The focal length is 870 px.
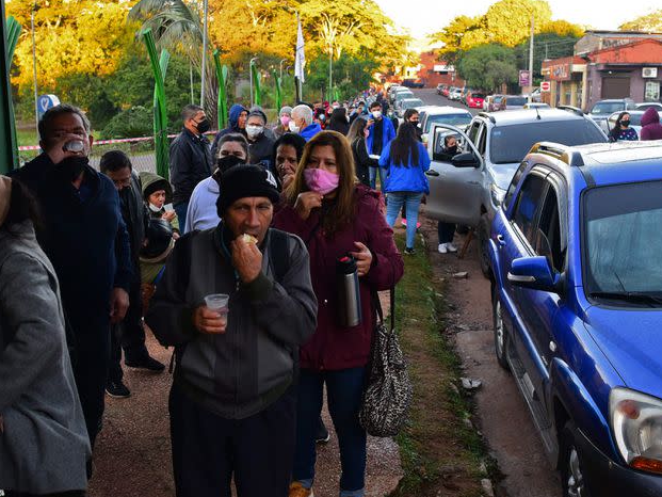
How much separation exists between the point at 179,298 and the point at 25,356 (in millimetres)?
558

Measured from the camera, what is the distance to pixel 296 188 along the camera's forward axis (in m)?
4.10

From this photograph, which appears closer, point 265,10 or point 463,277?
point 463,277

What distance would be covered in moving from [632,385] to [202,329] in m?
1.75

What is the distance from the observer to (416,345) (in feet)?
25.1

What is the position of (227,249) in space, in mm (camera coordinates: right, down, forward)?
(-365, 2, 3075)

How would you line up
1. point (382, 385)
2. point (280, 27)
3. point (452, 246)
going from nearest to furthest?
point (382, 385) → point (452, 246) → point (280, 27)

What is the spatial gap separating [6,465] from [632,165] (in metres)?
3.73

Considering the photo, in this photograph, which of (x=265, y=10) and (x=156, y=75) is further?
(x=265, y=10)

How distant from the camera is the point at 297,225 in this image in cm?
398

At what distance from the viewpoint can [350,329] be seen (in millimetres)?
3909

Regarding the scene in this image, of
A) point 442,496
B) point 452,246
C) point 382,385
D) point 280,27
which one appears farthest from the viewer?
point 280,27

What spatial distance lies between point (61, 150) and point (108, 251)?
557 millimetres

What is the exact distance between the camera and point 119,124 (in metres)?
35.9

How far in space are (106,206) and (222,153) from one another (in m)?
1.20

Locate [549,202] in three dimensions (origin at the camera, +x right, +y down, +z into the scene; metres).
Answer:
(1.36, -0.29, 5.46)

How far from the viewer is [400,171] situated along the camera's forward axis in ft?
35.7

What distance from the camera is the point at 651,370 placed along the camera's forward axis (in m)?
3.53

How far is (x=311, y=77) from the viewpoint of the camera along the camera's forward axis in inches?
2108

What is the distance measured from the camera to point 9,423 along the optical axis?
2991mm

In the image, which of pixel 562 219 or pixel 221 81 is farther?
pixel 221 81

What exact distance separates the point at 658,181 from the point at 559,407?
145 centimetres

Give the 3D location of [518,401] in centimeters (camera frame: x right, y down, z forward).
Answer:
(139, 114, 649)
